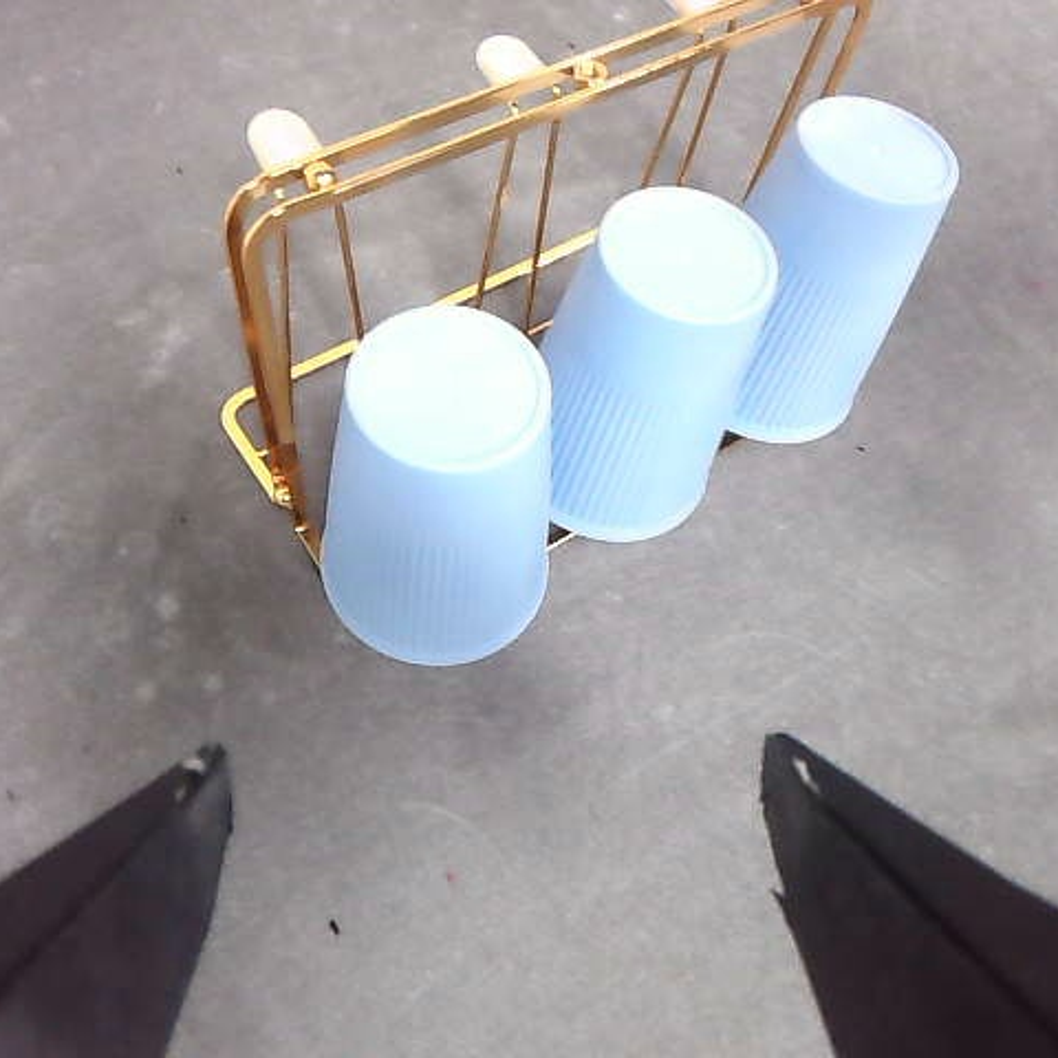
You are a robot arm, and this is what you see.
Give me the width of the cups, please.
The cups is approximately 6.0 cm in width.
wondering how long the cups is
The maximum extent of the cups is roughly 10.8 cm.
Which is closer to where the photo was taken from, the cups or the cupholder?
Between the cupholder and the cups, the nearer to the camera turns out to be the cups.
